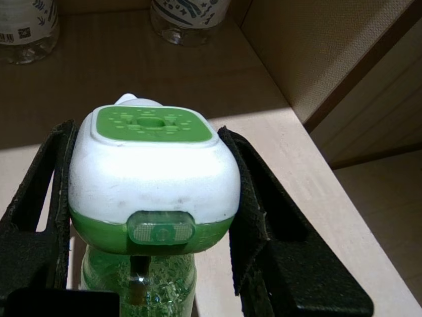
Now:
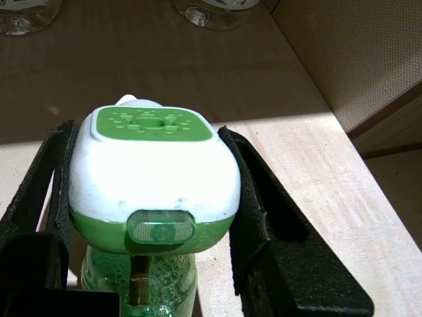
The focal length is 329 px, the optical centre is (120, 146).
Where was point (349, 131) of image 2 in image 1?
[304, 123]
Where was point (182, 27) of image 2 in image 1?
[160, 46]
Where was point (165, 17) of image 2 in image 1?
[146, 39]
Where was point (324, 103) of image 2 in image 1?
[284, 100]
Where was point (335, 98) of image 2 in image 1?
[292, 95]
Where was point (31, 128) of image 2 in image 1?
[37, 134]
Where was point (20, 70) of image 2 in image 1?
[28, 91]
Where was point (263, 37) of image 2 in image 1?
[231, 48]
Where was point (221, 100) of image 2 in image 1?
[192, 103]
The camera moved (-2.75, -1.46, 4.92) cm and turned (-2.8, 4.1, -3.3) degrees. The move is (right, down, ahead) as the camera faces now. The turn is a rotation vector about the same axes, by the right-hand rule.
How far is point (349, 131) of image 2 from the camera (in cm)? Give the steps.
Match in image 1: (304, 123)
Lens distortion: small
With the camera's turn undone = (304, 123) rotated by (2.8, -4.1, 3.3) degrees = (276, 118)
Disparity in x = 276 − 349 = -73 px
Pixels from centre = 276 − 120 = 156 px
Depth = (focal length × move right − pixels from centre × move ahead) / disparity = (329 × (-2.75) − 156 × 4.92) / (-73) = (-904.75 − 767.52) / (-73) = -1672.27 / (-73) = 22.9 cm
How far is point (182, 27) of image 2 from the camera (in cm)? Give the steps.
Match in image 1: (160, 46)
Lens distortion: small
With the camera's turn undone = (160, 46) rotated by (2.8, -4.1, 3.3) degrees = (143, 31)
Disparity in x = 143 − 182 = -39 px
Pixels from centre = 143 − 120 = 23 px
Depth = (focal length × move right − pixels from centre × move ahead) / disparity = (329 × (-2.75) − 23 × 4.92) / (-39) = (-904.75 − 113.16) / (-39) = -1017.91 / (-39) = 26.1 cm
